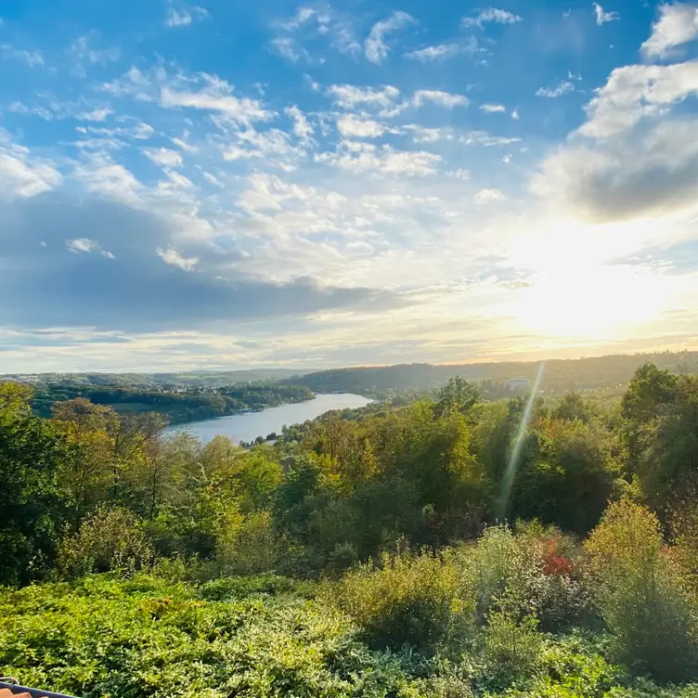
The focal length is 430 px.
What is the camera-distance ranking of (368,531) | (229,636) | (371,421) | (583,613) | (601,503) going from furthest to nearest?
(371,421) > (601,503) > (368,531) > (583,613) > (229,636)

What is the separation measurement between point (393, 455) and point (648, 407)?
1782 centimetres

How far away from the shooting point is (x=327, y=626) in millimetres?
8383

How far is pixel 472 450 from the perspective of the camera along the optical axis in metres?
28.3

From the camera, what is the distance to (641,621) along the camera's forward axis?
26.8ft

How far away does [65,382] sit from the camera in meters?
79.8

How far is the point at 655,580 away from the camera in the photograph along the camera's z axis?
8523 millimetres

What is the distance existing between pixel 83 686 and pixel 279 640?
298 centimetres

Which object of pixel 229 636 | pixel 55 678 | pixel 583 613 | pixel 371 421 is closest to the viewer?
pixel 55 678

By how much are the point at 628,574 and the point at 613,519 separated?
269 inches

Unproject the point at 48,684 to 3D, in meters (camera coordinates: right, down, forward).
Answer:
(-4.28, 4.78, 6.08)

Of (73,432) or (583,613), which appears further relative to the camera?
(73,432)

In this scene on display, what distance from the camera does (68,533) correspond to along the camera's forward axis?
57.4ft

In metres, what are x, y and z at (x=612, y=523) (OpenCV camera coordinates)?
(8.02, 5.33, 13.00)

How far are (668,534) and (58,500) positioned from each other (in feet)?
81.1

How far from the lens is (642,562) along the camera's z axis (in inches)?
348

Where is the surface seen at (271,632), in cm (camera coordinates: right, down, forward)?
(-144, 528, 795)

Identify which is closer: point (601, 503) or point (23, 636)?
point (23, 636)

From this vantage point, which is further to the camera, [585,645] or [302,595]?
[302,595]

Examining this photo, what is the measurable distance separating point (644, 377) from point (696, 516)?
72.9ft

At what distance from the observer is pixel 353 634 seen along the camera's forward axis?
877 cm

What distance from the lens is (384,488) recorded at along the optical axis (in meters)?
20.5

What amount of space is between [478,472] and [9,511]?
22813 millimetres
